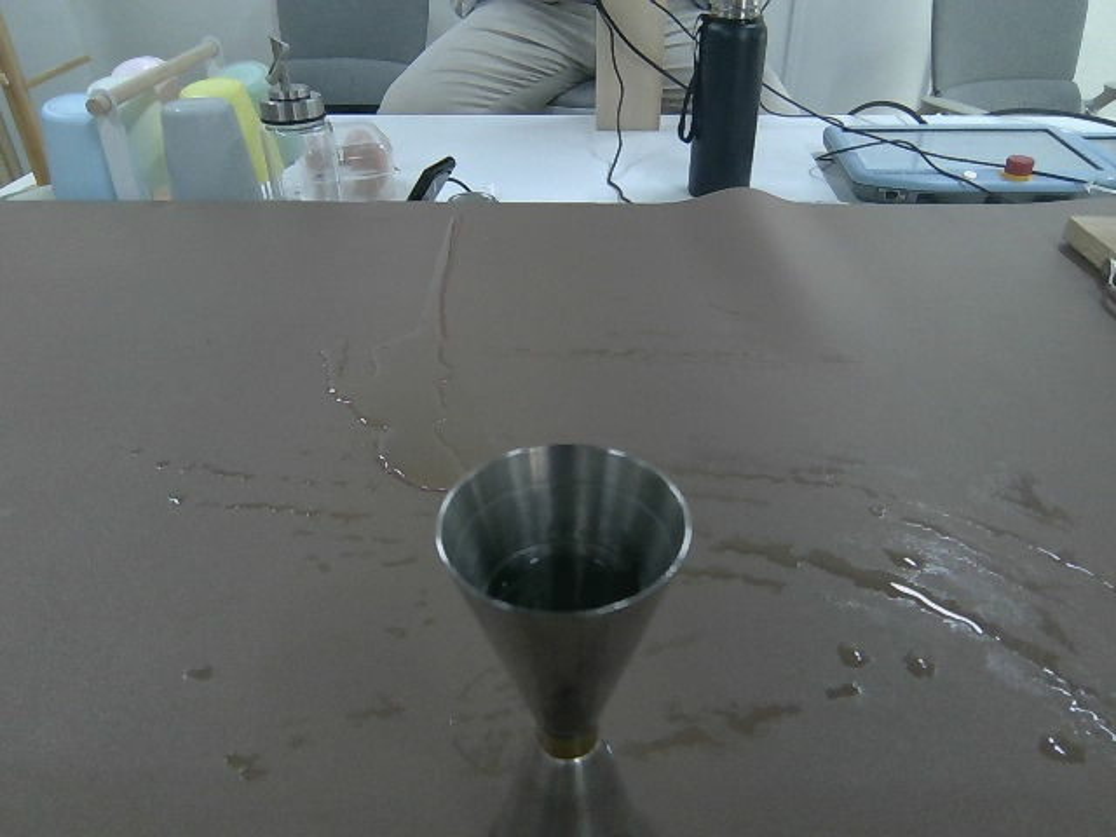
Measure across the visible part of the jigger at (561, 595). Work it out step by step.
Actual span ≈ 4.2 cm
Opposite edges: (486, 636), (689, 527)
Span in the image = √((689 - 486)² + (636 - 527)²) = 230 px
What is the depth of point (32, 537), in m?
0.32
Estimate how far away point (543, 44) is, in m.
1.42
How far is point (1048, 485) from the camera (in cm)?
34.2
